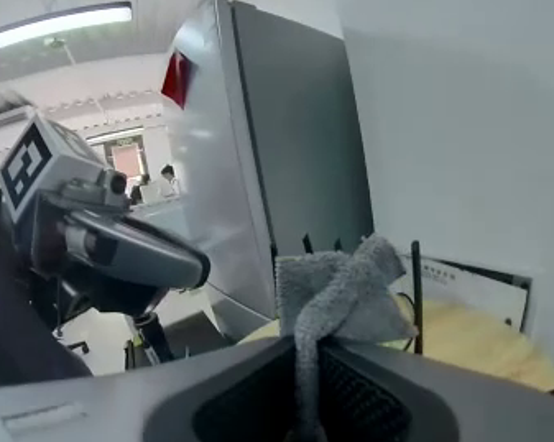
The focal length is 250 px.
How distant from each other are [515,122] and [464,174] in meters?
0.138

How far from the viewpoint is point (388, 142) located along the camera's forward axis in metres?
0.544

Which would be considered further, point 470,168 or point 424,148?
point 424,148

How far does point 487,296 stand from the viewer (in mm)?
374

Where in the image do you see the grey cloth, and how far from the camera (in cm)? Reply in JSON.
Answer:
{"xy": [337, 283], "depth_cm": 10.6}

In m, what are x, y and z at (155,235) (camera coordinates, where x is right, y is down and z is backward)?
(-0.099, 0.012, -0.193)

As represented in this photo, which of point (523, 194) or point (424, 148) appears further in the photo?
point (424, 148)

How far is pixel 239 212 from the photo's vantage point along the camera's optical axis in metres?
0.605

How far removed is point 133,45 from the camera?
237.1cm

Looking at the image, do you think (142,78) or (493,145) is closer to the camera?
(493,145)

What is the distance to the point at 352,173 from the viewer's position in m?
0.814

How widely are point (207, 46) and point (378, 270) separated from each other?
0.643m

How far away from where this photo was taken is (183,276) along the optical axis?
0.539ft

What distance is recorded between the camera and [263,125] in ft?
1.883

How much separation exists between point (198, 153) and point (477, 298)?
78.6 cm

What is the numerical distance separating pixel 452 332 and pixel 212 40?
805 mm

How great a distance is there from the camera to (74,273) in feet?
0.566

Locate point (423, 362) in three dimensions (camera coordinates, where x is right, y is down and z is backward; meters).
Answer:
(0.049, 0.050, -0.070)
